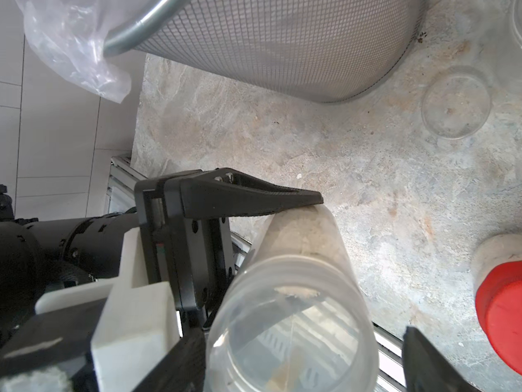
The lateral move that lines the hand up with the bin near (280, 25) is 0.5 inches to the left.
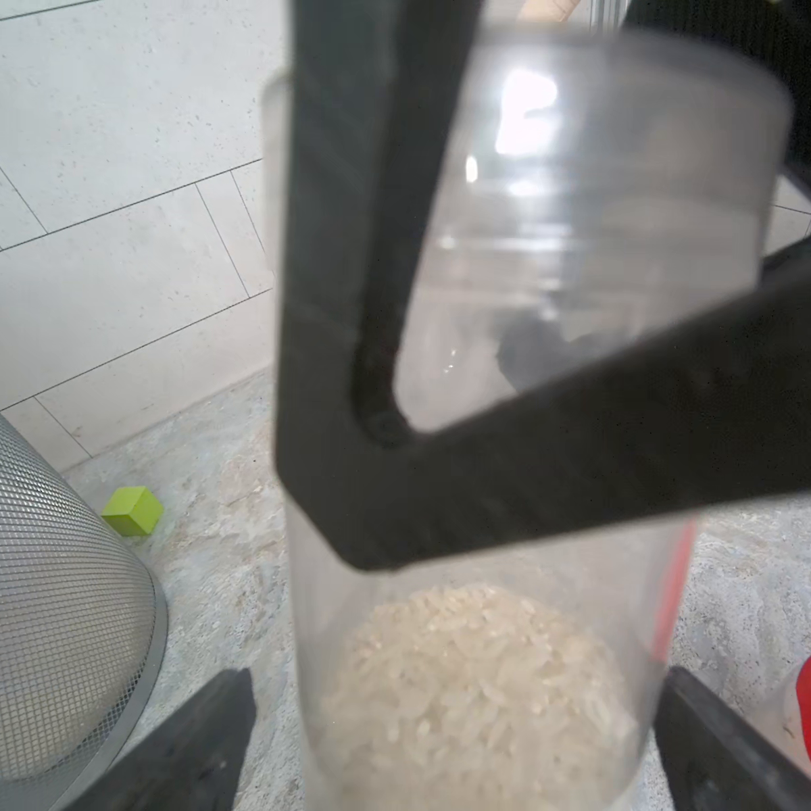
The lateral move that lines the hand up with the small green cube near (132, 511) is 11.0 inches to the left.
